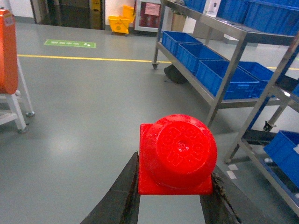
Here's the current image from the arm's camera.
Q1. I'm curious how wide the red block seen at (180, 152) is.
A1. 3.2 cm

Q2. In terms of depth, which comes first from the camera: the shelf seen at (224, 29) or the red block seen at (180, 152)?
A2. The red block

